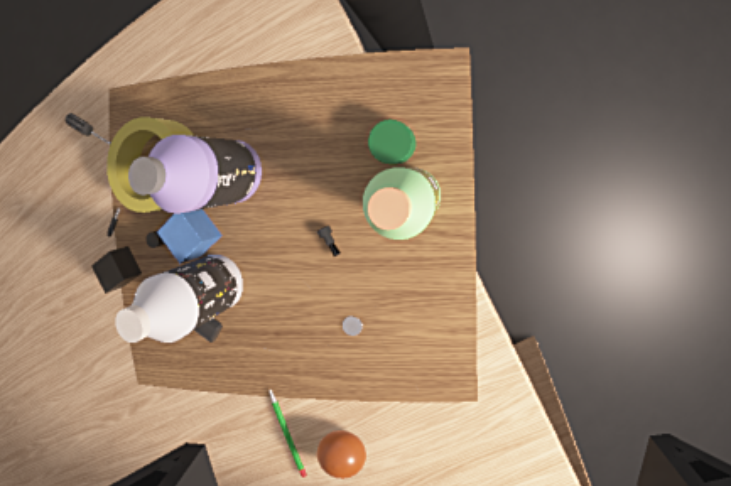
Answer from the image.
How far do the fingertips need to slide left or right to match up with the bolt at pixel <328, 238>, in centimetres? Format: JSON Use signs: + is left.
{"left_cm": 9.8}
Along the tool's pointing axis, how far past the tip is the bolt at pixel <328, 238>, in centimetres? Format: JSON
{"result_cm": 42.7}
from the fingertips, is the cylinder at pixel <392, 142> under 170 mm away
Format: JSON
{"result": false}
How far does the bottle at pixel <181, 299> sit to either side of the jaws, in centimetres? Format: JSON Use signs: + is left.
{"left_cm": 21.9}
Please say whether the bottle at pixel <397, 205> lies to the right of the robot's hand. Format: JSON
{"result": false}
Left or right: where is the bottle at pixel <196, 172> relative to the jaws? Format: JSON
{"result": "left"}
